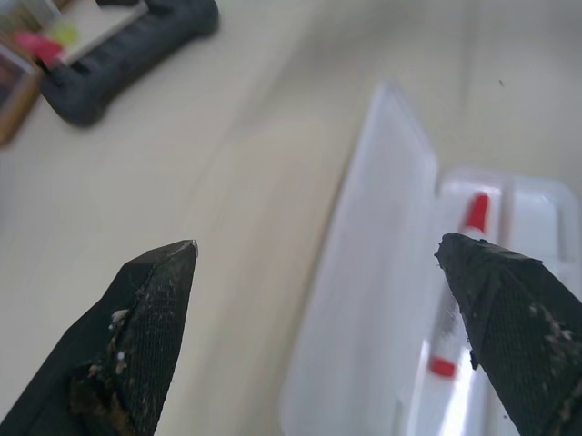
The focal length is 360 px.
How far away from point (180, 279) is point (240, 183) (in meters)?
0.219

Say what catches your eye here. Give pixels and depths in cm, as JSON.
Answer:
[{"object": "red marker", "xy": [473, 213], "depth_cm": 24.2}]

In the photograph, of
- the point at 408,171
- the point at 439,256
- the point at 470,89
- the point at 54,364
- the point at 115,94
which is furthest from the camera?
the point at 115,94

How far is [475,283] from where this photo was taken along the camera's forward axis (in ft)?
0.273

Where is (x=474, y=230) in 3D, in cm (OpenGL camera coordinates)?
(12.3, -0.6, -23.7)

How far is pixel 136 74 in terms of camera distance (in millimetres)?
405

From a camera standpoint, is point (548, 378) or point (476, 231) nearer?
point (548, 378)

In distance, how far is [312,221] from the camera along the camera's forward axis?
0.898ft

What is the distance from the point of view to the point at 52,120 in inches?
15.59

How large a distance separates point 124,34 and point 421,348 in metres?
0.433

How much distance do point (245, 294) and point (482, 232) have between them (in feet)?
0.544

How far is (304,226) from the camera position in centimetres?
27.3

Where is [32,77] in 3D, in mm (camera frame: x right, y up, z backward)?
(-300, 169, -414)

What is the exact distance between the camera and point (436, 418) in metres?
0.196

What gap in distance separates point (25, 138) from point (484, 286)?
1.528 feet

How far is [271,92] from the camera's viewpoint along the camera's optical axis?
34.9 centimetres

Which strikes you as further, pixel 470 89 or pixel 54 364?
pixel 470 89

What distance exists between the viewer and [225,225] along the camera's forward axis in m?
0.285
